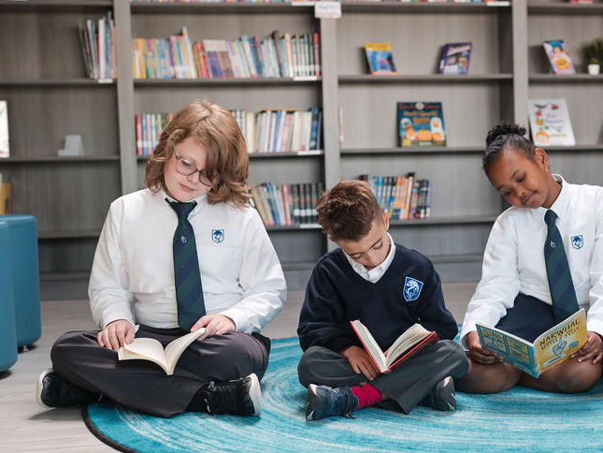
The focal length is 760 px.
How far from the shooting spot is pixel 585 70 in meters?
4.49

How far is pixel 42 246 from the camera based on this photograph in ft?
14.4

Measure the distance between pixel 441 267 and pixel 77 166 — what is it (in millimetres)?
2128

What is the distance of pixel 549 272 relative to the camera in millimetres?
2144

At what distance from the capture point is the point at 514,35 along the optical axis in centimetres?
417

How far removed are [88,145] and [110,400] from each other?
2492 millimetres

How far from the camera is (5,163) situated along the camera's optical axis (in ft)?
14.1

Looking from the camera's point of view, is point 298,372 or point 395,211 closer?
point 298,372

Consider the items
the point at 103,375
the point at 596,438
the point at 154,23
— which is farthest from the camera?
the point at 154,23

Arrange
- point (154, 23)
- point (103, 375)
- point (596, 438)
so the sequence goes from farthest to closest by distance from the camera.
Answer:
point (154, 23)
point (103, 375)
point (596, 438)

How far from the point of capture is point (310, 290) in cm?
207

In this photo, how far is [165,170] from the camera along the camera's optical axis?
217cm

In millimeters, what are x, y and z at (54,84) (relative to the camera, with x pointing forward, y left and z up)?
(4203, 1335, 770)

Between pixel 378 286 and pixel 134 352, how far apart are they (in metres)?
0.64

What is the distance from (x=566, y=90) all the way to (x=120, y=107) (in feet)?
8.57

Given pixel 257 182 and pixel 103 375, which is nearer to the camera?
pixel 103 375

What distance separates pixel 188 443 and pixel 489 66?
3.36m

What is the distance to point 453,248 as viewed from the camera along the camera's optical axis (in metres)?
4.54

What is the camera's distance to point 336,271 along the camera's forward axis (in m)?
2.03

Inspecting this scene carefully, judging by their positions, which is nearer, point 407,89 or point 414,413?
point 414,413

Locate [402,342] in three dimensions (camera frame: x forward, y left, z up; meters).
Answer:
(1.82, -0.24, -0.28)

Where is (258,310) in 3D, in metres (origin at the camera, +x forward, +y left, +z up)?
(2.13, 0.12, -0.23)

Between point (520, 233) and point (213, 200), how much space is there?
0.90 meters
